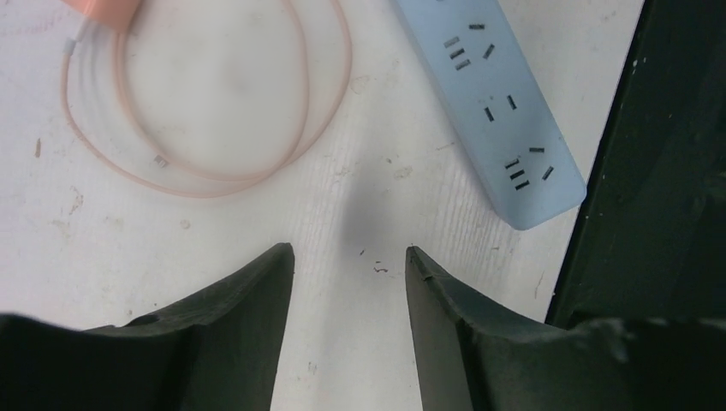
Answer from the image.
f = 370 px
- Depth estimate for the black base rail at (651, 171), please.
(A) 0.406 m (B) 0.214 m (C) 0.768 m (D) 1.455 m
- (B) 0.214 m
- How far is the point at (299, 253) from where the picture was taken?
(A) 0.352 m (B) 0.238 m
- (B) 0.238 m
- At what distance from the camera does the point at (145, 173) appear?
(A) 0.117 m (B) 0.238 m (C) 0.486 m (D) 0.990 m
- (B) 0.238 m
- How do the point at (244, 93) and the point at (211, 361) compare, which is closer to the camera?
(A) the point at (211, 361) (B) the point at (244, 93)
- (A) the point at (211, 361)
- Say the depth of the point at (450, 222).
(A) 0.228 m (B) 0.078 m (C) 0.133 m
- (A) 0.228 m
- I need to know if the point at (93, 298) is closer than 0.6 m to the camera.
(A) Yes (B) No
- (A) Yes
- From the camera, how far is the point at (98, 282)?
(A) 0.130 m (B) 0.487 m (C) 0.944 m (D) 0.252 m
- (D) 0.252 m
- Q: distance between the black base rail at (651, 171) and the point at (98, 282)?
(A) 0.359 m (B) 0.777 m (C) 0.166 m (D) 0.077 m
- (A) 0.359 m
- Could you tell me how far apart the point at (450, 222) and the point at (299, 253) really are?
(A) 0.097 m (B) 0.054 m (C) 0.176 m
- (A) 0.097 m
